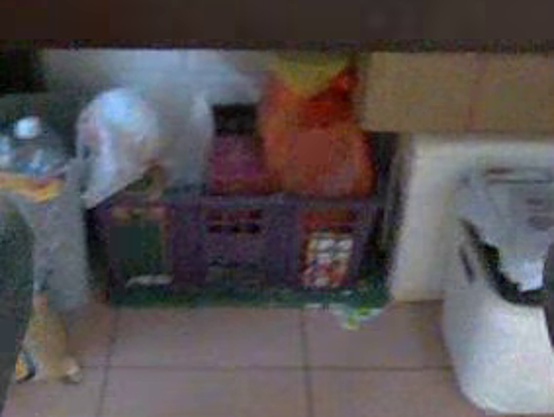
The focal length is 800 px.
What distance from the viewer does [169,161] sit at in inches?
45.43

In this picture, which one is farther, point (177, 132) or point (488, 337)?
point (177, 132)

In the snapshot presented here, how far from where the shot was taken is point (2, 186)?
90.3 centimetres

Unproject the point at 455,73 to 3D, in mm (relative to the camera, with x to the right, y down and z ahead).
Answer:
(225, -172, 1014)

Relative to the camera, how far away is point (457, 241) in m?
1.088

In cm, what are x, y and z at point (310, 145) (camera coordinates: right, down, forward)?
(4.6, -8.7, 109.2)

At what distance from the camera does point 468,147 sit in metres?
1.061

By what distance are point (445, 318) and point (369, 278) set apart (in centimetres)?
13.3

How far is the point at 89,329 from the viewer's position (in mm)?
1166

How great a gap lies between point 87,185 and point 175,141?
6.52 inches

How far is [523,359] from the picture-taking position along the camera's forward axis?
99.3 cm

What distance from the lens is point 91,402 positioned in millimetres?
1058

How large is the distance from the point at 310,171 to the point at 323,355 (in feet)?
0.866

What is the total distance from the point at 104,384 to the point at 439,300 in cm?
51.7

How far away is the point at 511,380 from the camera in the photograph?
1.024 m

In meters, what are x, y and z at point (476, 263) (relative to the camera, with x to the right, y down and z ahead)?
(0.244, 0.066, 0.986)

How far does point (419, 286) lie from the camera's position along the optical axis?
120.9cm

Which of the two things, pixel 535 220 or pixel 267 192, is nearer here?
pixel 535 220

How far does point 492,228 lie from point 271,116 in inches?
13.21

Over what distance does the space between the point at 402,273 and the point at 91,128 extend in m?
0.498
